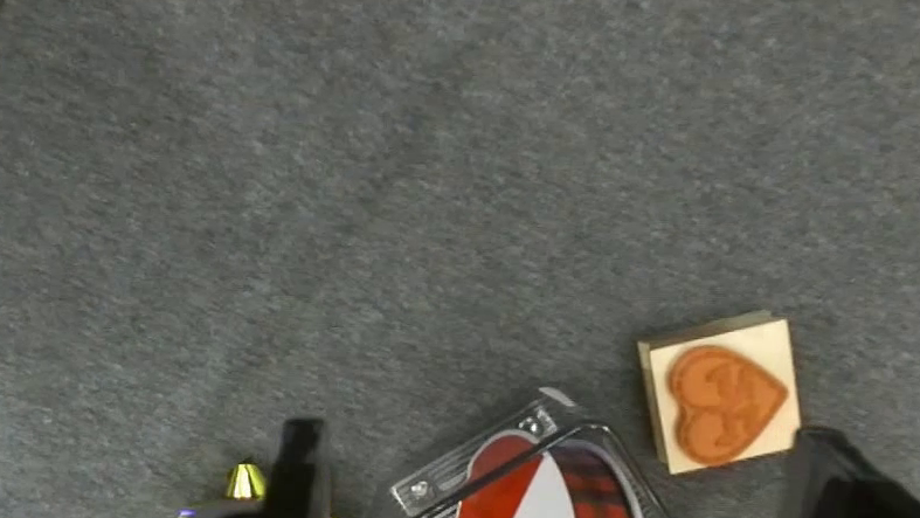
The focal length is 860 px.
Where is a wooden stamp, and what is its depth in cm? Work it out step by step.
Pixel: (716, 370)
Edge pixels: (650, 406), (794, 377)
Size in pixels = sqrt((794 - 650)**2 + (406 - 377)**2) = 147 px
Physical size ~ 5.4 cm
Depth = focal length * physical size / size in pixels = 860 * 5.4 / 147 = 31.6 cm
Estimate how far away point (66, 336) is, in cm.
34.1
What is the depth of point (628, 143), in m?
0.318
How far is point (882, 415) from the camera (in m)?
0.349
